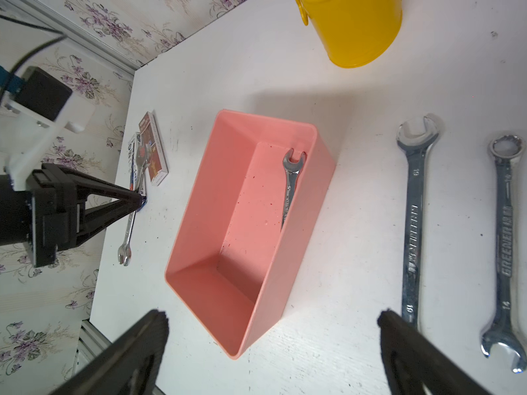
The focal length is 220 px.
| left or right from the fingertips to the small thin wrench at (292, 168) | right |
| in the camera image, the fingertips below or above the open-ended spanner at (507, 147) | below |
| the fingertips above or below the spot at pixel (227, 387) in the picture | above |
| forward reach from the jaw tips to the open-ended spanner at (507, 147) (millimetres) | 132 |
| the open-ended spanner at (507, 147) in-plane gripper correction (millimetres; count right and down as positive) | (212, -37) |
